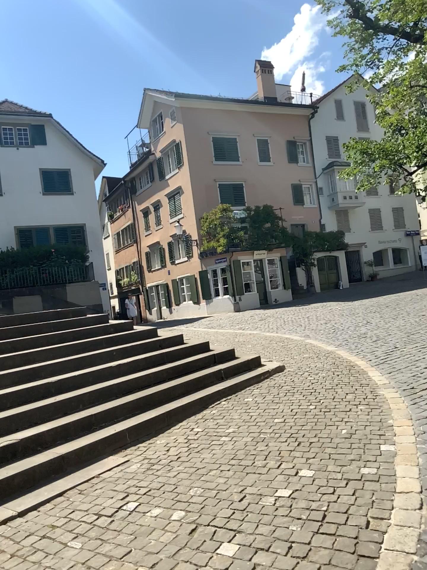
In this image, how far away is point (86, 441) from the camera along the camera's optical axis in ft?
14.0

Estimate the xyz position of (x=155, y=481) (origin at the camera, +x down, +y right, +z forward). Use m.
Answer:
(1.41, -0.42, 3.39)

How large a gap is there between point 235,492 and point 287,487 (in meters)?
0.33

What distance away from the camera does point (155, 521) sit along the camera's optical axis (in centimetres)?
282

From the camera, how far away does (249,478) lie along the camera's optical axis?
326 cm

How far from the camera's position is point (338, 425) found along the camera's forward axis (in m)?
4.16

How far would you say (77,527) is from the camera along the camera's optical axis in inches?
113

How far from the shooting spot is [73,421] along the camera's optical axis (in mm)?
4496

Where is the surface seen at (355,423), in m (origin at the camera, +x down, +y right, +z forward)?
(1.22, 1.23, 4.14)

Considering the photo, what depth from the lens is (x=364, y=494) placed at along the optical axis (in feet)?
9.34

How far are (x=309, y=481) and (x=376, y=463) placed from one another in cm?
51

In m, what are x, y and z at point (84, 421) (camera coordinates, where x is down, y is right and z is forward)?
(1.32, -1.25, 4.56)

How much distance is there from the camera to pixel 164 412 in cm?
496

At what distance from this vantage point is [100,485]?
136 inches
